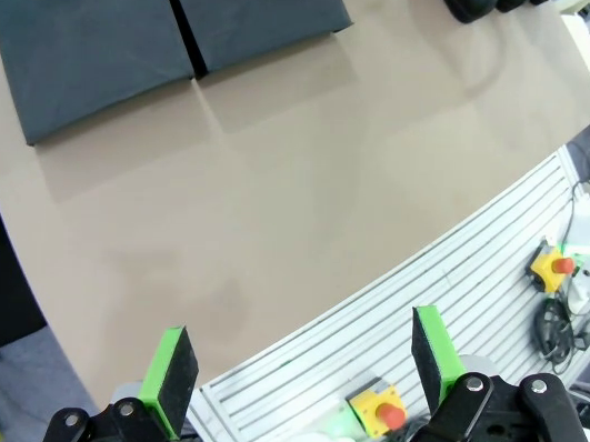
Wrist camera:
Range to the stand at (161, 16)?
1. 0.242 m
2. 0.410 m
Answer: 2.
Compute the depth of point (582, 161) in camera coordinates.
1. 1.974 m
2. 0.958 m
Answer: 1.
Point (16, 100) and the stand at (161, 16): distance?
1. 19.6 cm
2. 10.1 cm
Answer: 1.
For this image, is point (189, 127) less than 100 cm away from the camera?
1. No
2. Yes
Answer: 2.
